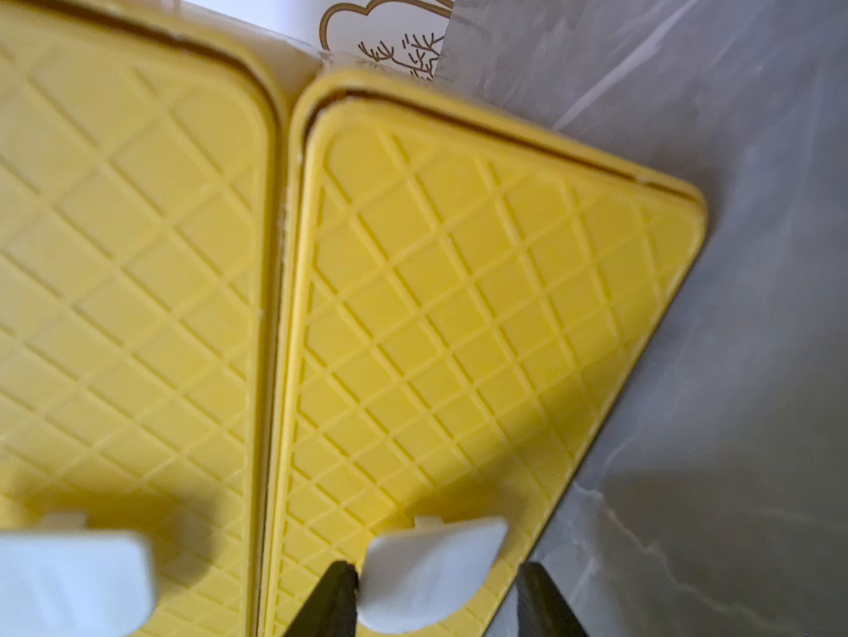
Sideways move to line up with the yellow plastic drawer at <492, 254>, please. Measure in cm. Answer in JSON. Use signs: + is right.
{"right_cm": 1.0}
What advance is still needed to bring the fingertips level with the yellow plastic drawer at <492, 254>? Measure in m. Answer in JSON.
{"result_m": 0.008}
